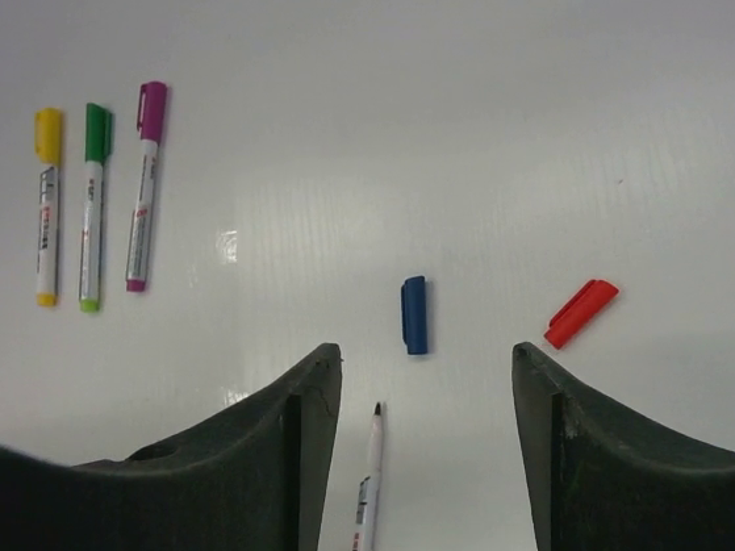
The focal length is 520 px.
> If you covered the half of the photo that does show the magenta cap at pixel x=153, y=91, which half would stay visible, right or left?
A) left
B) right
B
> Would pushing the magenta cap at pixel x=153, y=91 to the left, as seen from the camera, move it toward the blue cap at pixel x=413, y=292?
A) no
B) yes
A
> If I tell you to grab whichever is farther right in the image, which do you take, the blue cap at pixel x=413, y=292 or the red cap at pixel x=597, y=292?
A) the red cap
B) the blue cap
A
